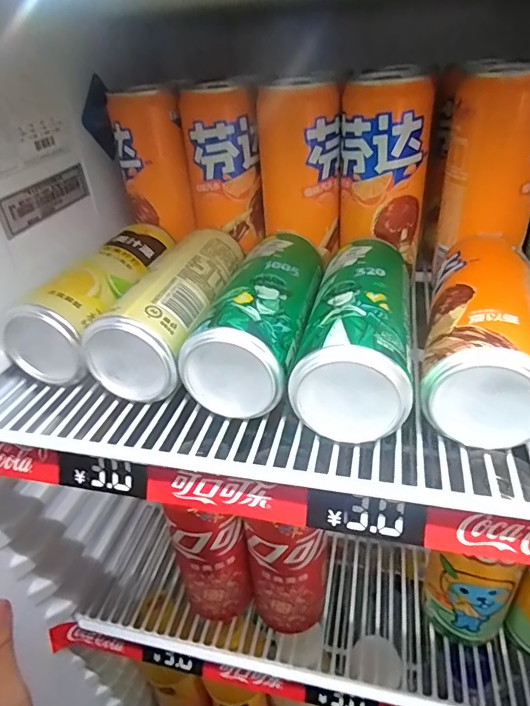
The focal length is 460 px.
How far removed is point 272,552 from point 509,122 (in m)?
0.298

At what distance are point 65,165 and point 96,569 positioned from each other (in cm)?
32.8

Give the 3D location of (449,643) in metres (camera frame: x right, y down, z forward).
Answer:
(0.138, 0.218, 0.343)

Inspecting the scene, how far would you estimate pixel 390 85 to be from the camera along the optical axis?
0.273 meters

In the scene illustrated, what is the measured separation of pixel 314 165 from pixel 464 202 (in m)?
0.100

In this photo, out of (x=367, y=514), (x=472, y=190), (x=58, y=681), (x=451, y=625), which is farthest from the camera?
(x=58, y=681)

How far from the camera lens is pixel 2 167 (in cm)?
28.6

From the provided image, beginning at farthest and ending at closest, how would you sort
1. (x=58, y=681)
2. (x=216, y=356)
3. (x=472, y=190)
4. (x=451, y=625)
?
(x=58, y=681) → (x=451, y=625) → (x=472, y=190) → (x=216, y=356)

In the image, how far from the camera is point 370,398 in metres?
0.207

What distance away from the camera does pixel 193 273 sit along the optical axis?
11.37 inches

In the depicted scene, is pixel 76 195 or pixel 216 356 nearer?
pixel 216 356

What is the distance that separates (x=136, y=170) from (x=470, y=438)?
29.4 centimetres

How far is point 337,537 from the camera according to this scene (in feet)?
1.378

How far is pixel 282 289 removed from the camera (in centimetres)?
25.9

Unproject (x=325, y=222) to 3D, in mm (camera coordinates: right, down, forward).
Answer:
(44, -95, 332)

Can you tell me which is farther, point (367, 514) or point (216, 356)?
point (216, 356)

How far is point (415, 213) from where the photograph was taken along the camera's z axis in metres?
0.315

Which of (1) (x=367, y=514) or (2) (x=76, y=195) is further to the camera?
(2) (x=76, y=195)

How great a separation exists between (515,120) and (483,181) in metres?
0.036

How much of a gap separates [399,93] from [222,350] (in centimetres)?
19.0

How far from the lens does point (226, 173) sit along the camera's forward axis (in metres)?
0.330

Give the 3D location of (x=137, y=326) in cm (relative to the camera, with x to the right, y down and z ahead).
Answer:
(-6.6, -1.4, 23.7)

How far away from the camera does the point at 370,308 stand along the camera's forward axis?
0.224 m
